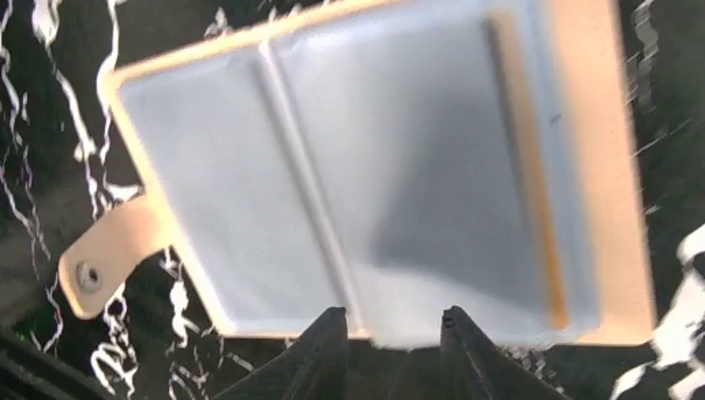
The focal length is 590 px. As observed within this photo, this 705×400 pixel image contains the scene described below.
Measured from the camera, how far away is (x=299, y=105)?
6.42 inches

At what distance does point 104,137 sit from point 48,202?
0.179ft

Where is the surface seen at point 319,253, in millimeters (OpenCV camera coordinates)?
(-10, 16, 181)

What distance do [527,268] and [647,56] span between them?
0.197ft

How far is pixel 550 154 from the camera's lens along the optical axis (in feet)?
0.471

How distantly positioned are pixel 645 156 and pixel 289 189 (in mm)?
97

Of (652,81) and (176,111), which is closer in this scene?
(652,81)

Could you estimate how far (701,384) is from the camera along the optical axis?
154 mm

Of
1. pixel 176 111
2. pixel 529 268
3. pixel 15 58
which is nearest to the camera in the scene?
pixel 529 268

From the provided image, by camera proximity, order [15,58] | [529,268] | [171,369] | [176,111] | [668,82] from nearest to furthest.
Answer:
[668,82], [529,268], [176,111], [15,58], [171,369]

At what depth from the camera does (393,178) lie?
6.22 inches

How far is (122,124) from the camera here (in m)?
0.207

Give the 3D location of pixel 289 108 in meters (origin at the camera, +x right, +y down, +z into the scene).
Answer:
(-0.017, -0.025, 0.165)

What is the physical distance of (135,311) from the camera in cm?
26.1

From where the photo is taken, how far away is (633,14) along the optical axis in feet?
0.415

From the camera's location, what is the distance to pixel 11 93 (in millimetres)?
233

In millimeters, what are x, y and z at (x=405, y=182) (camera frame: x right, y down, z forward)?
(14, -5, 157)

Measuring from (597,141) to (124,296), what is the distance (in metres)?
0.204

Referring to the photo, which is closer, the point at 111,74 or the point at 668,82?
the point at 668,82

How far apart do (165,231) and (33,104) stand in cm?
7.1

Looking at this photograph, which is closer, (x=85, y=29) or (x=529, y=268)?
(x=529, y=268)

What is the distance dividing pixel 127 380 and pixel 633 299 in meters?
0.238

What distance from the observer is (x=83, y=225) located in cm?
25.0
